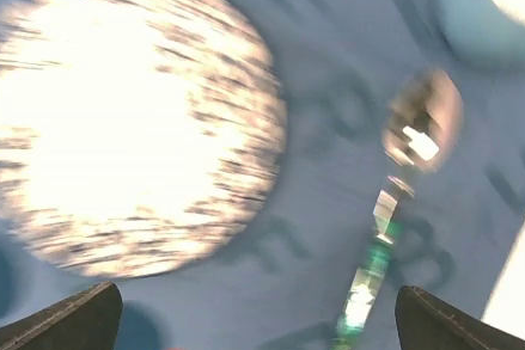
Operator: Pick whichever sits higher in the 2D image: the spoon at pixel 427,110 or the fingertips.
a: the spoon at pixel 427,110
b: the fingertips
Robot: a
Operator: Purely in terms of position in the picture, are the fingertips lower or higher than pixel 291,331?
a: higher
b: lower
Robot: a
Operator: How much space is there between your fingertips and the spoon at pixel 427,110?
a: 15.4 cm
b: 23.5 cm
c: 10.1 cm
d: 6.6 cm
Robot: b
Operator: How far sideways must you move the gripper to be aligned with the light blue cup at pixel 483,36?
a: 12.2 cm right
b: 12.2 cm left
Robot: a
